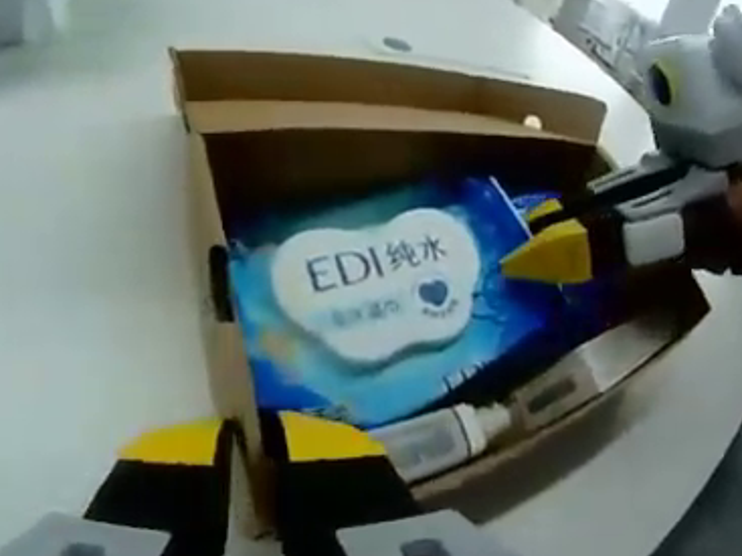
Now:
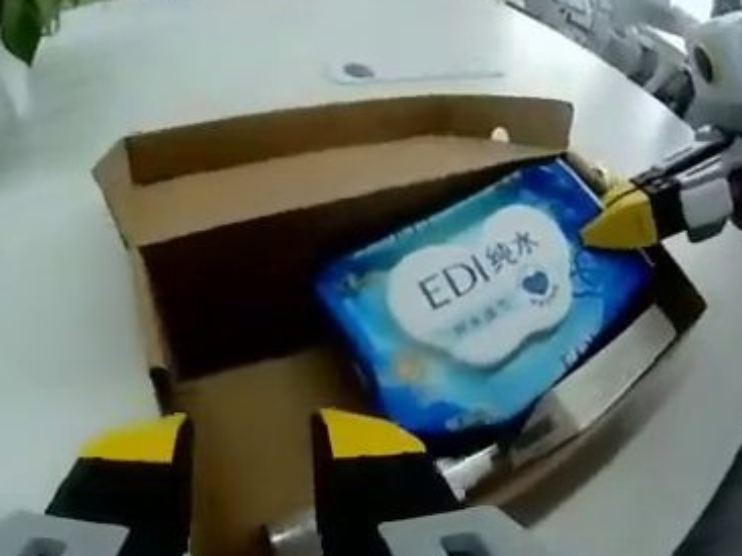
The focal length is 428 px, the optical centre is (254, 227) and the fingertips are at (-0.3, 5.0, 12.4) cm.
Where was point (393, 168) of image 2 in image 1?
[436, 126]
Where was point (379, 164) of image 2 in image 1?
[423, 121]
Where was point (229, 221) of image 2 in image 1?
[294, 126]
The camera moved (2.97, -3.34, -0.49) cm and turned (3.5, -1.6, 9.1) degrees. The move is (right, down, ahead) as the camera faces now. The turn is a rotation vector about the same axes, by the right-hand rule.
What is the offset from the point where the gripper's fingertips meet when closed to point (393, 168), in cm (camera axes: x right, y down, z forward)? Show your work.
In image 1: (436, 126)
Lens distortion: too large to triangulate
Depth by eye ≈ 25.2 cm
Right of the camera ≈ 8.6 cm
Down from the camera ≈ -3.6 cm
From the fingertips = (right, down, depth) - fingertips = (8.6, -3.6, 25.2) - (-0.3, 5.0, 12.4) = (8.9, -8.6, 12.8) cm
Would the fingertips close on that exact spot? no
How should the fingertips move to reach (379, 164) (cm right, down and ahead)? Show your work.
In image 1: (423, 121)
Lens distortion: too large to triangulate
Depth by eye ≈ 27.0 cm
Right of the camera ≈ 8.2 cm
Down from the camera ≈ -4.1 cm
From the fingertips = (right, down, depth) - fingertips = (8.2, -4.1, 27.0) - (-0.3, 5.0, 12.4) = (8.5, -9.1, 14.6) cm
Would the fingertips close on that exact spot? no
